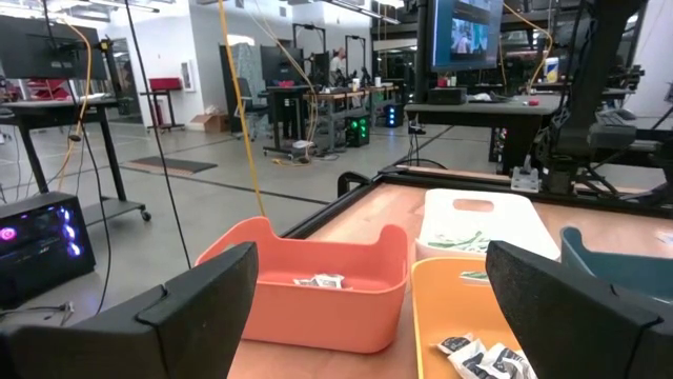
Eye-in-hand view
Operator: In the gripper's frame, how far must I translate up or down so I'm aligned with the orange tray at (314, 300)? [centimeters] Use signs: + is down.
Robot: +13.0
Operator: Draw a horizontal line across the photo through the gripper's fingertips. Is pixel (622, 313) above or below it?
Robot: below
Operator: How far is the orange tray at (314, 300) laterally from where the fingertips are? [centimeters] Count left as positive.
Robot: +3.2
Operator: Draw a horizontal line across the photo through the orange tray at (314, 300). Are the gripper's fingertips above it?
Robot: yes
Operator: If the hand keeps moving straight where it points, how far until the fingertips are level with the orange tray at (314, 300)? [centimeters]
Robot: 14.5
